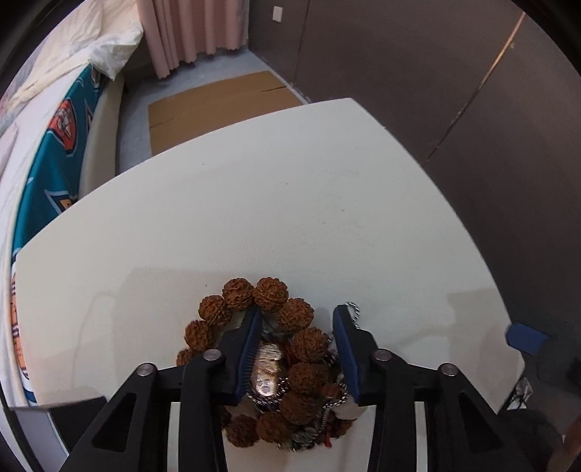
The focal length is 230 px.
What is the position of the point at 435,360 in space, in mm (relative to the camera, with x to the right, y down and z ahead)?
(104, 88, 123)

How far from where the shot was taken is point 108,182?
0.530ft

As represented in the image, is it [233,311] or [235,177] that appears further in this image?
[235,177]

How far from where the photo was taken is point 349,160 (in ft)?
0.619

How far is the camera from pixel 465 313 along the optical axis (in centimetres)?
13.8

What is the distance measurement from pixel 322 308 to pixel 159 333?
106mm

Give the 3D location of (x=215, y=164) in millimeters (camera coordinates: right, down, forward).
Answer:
(-61, -59, 176)

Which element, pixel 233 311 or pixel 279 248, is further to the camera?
pixel 279 248

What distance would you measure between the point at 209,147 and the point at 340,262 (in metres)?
0.146

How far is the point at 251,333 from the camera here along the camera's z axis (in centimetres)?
9.2

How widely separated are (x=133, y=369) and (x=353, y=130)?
0.272m

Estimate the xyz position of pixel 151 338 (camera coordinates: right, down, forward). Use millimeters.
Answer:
(-89, 63, 117)

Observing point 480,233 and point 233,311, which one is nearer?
point 233,311

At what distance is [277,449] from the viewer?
9.4cm

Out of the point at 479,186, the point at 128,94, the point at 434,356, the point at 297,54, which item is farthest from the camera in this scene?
the point at 128,94

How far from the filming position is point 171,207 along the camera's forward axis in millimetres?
156

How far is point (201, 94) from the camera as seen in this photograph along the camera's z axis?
0.938m

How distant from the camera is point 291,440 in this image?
0.088 m

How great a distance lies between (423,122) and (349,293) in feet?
1.912

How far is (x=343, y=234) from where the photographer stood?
15.9 centimetres

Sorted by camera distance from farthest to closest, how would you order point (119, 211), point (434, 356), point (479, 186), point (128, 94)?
point (128, 94), point (479, 186), point (119, 211), point (434, 356)

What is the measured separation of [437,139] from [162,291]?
2.115 feet

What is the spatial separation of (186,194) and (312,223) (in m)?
0.097
